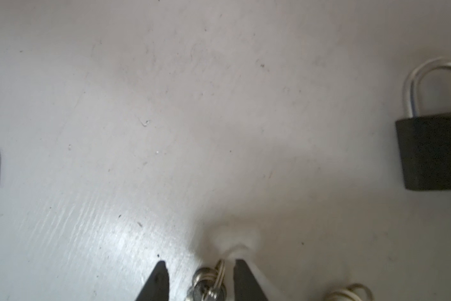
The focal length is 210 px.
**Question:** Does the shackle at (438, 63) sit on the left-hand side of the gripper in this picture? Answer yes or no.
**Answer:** No.

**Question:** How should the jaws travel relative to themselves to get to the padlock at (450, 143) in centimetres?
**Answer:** Roughly 10.0 centimetres right, 5.1 centimetres up and 1.5 centimetres forward.

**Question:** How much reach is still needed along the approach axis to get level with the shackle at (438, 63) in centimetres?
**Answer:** Close to 3.8 centimetres.

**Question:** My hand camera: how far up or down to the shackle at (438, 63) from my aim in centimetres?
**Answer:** 7.7 centimetres up in the wrist view.

